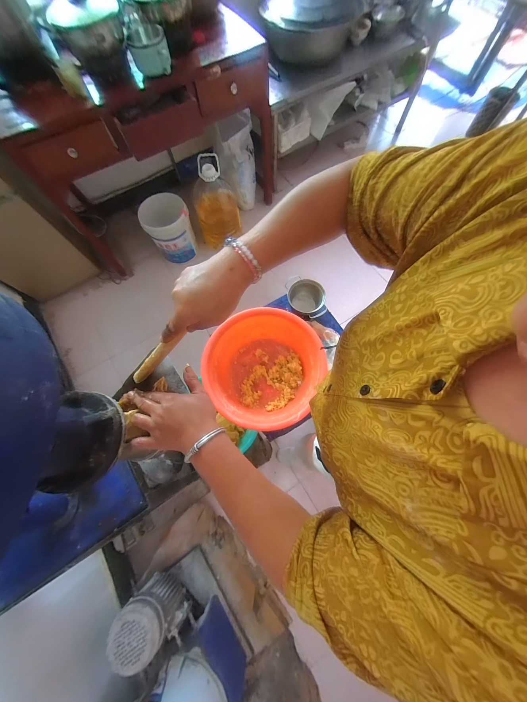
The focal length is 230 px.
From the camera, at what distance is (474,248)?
0.624 feet

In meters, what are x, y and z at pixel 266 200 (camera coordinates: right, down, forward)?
(0.030, -1.343, 2.091)

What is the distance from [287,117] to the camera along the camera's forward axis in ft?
5.07

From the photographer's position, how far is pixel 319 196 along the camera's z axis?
303 mm

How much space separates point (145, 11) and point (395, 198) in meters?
1.46

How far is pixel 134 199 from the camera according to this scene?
1865 mm

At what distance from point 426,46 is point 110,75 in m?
2.16

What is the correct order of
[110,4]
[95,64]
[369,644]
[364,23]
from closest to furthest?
[369,644] → [110,4] → [95,64] → [364,23]

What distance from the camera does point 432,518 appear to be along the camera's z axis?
0.17m

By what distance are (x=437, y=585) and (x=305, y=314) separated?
0.88 meters

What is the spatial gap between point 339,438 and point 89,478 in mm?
339

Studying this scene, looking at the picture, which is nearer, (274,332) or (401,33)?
(274,332)

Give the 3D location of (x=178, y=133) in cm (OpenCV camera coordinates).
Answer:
(-41.9, -107.8, 115.9)

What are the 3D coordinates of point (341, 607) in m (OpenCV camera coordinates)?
(0.072, 0.238, 0.218)

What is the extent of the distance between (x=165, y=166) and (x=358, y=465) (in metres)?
2.27

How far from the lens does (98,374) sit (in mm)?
1435

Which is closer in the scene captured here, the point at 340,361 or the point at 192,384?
the point at 340,361

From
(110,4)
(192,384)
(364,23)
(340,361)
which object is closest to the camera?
(340,361)

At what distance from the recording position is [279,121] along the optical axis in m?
1.55

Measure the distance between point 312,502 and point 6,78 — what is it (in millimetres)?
2161

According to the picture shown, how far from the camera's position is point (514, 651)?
12.2 centimetres

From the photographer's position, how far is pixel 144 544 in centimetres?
115.6

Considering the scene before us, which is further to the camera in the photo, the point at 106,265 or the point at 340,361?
the point at 106,265
